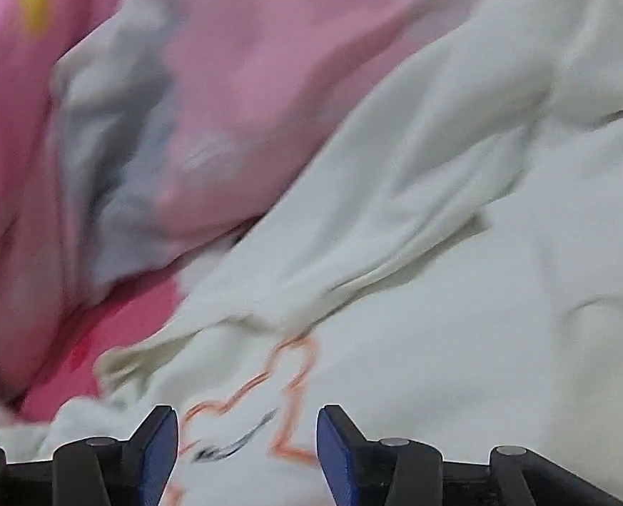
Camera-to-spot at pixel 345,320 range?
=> Approx. 25.6 cm
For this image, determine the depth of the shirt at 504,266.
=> Approx. 20.5 cm
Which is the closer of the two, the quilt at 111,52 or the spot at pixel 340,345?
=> The spot at pixel 340,345
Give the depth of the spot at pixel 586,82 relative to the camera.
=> Approx. 19.9 cm
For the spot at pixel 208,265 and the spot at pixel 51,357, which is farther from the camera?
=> The spot at pixel 51,357
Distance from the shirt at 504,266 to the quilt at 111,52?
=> Approx. 27.2 cm
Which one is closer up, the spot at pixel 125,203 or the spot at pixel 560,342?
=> The spot at pixel 560,342
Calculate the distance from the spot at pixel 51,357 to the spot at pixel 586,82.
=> Approx. 55.3 cm
